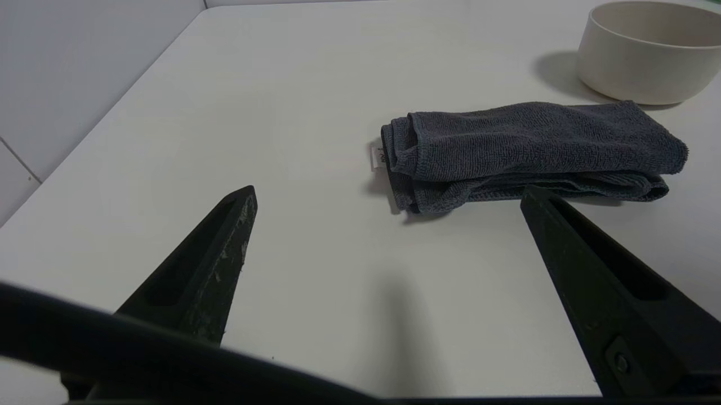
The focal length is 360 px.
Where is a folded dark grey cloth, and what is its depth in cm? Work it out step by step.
Pixel: (529, 152)
Opposite edges: (385, 163), (687, 146)
Size in the image = sqrt((687 - 385)^2 + (163 - 146)^2) = 302 px
Physical size ≈ 21.4 cm
Depth = focal length * physical size / size in the image = 360 * 21.4 / 302 = 25.5 cm
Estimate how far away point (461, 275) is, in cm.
24.3
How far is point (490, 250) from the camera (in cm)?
25.6
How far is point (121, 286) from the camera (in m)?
0.252
